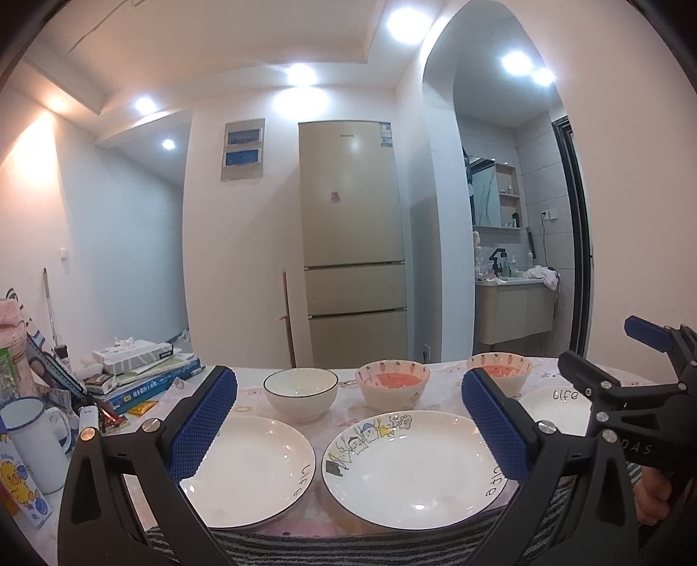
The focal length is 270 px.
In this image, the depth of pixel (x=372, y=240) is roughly 4 feet.
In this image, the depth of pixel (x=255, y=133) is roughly 5 feet.
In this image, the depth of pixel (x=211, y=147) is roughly 5 feet.
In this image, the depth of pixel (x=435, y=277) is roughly 5 feet.
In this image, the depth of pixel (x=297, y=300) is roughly 6 feet.
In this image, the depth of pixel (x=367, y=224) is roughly 4 feet.
